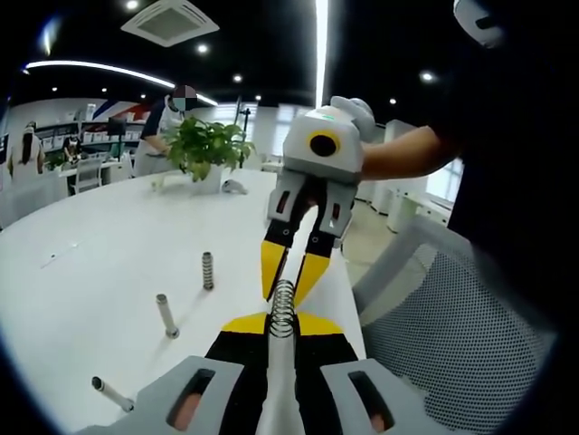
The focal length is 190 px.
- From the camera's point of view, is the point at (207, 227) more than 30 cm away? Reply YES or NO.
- YES
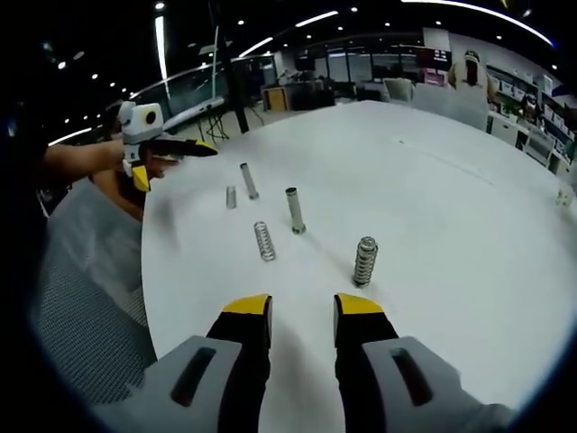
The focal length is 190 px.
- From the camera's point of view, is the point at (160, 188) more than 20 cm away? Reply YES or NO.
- YES
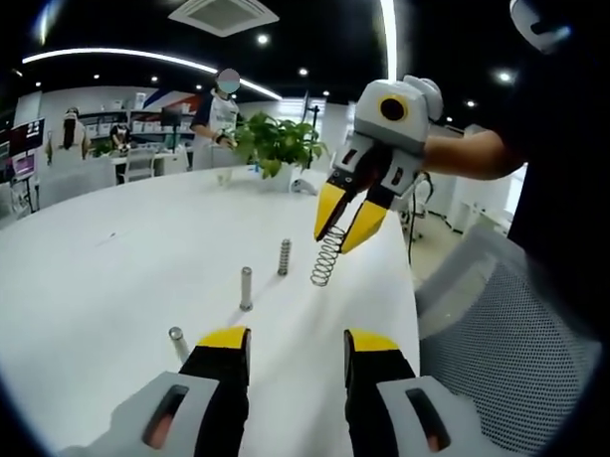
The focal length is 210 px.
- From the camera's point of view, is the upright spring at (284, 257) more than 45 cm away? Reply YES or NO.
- NO
